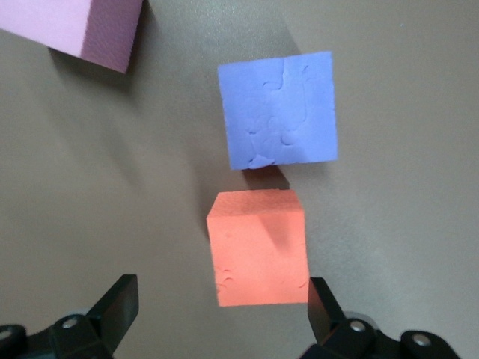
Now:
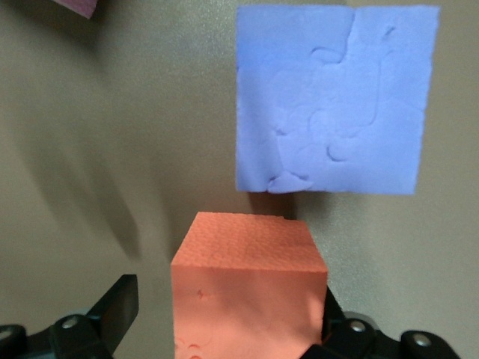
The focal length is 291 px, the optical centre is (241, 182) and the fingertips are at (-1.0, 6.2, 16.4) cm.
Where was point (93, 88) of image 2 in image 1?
[131, 118]
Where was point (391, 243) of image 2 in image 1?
[352, 200]
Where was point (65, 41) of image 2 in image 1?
[110, 90]
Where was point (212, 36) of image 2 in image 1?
[207, 73]
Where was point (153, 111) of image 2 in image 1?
[173, 127]
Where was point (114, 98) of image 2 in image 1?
[145, 122]
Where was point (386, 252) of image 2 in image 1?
[350, 206]
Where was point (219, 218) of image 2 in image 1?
[234, 194]
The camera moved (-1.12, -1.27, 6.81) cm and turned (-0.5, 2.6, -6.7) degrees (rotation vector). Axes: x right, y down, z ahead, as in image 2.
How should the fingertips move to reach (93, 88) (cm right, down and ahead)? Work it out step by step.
Same point in image 1: (131, 118)
Lens distortion: small
With the camera's turn undone = (131, 118) rotated by (0.5, -2.6, 6.7) degrees = (124, 101)
Shift in x = 124 - 93 = 31 px
Pixels from centre = 124 - 241 = -117 px
Depth = (focal length * move right - pixels from centre * move ahead) / shift = (291 * (-1.12) - (-117) * 6.81) / 31 = (-325.92 - (-796.77)) / 31 = 470.85 / 31 = 15.2 cm
Right of the camera = (x - centre x) * depth / focal length = (93 - 241) * 15.2 / 291 = -7.7 cm
Down from the camera = (y - centre y) * depth / focal length = (88 - 182) * 15.2 / 291 = -4.9 cm
Offset = (right, down, depth) - fingertips = (-7.7, -4.9, 15.2) - (-1.0, 6.2, 16.4) = (-6.7, -11.1, -1.2) cm
Would the fingertips close on that exact spot? no
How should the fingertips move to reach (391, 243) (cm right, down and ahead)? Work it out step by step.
Same point in image 1: (352, 200)
Lens distortion: small
With the camera's turn undone = (352, 200) rotated by (0.5, -2.6, 6.7) degrees = (334, 209)
Shift in x = 334 - 391 = -57 px
Pixels from centre = 334 - 241 = 93 px
Depth = (focal length * move right - pixels from centre * move ahead) / shift = (291 * (-1.12) - 93 * 6.81) / (-57) = (-325.92 - 633.33) / (-57) = -959.25 / (-57) = 16.8 cm
Right of the camera = (x - centre x) * depth / focal length = (391 - 241) * 16.8 / 291 = 8.7 cm
Down from the camera = (y - centre y) * depth / focal length = (243 - 182) * 16.8 / 291 = 3.5 cm
Offset = (right, down, depth) - fingertips = (8.7, 3.5, 16.8) - (-1.0, 6.2, 16.4) = (9.7, -2.7, 0.4) cm
Would the fingertips close on that exact spot? no
